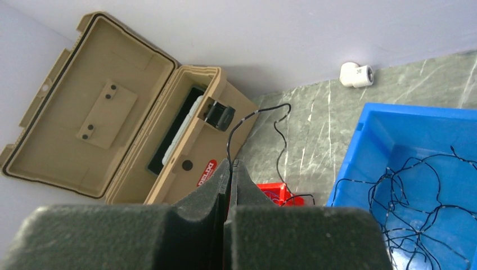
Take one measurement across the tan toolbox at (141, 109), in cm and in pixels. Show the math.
True size ≈ 44.3 cm
Edge pixels: (90, 196), (172, 58)
Apparent size = √((172 - 90)² + (196 - 58)²) = 161 px
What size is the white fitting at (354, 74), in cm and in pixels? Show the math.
True size ≈ 5.8 cm
Edge pixels: (340, 73), (372, 76)
Apparent size = √((372 - 340)² + (76 - 73)²) = 32 px
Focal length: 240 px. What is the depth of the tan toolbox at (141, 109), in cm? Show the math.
Distance from the camera = focal length × true size / apparent size = 240 × 44.3 / 161 = 66.0 cm
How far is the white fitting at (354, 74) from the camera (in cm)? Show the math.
Distance from the camera = focal length × true size / apparent size = 240 × 5.8 / 32 = 43.5 cm
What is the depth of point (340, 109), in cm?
48.7
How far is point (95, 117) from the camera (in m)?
0.637
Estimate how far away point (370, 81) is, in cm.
45.2
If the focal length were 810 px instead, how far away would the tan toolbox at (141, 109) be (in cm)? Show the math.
Distance from the camera = focal length × true size / apparent size = 810 × 44.3 / 161 = 222.9 cm
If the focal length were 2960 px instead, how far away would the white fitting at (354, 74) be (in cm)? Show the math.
Distance from the camera = focal length × true size / apparent size = 2960 × 5.8 / 32 = 536.5 cm
